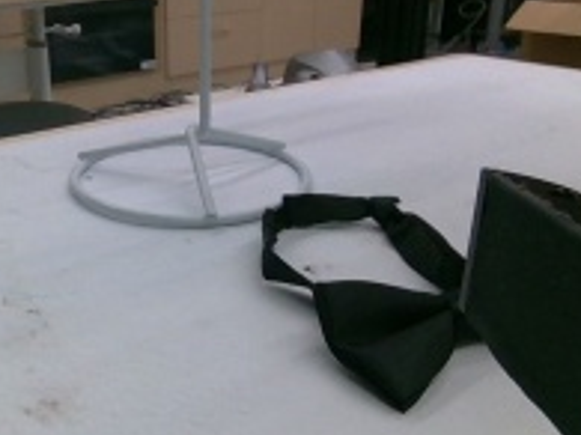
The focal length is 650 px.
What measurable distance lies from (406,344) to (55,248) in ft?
0.52

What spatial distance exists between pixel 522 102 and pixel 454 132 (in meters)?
0.12

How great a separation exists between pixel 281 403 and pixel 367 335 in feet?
0.13

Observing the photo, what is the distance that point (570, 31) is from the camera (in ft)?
7.17

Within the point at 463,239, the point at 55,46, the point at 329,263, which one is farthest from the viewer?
the point at 55,46

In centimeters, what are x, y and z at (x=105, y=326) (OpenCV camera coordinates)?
(-6.8, 4.0, 23.2)

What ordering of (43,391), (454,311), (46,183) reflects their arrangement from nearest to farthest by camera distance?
(43,391), (454,311), (46,183)

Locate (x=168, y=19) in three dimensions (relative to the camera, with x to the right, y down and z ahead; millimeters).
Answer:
(-572, -933, 2949)

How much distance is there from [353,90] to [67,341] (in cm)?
41.2

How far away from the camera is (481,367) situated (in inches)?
9.08

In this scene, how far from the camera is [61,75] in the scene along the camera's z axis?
2.73m

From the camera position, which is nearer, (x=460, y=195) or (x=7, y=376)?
(x=7, y=376)

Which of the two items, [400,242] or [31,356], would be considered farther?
[400,242]

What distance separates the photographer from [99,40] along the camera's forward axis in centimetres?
281.0

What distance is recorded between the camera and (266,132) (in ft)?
1.50

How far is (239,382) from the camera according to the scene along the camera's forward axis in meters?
0.21

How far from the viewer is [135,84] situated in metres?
2.97

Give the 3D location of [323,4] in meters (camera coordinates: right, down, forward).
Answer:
(0.164, -1.136, 3.483)

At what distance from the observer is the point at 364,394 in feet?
0.70

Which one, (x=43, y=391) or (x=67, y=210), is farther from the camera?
(x=67, y=210)

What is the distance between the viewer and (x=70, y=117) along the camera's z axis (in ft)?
4.09

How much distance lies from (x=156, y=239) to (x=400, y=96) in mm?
325

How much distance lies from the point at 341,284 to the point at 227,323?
0.04 meters
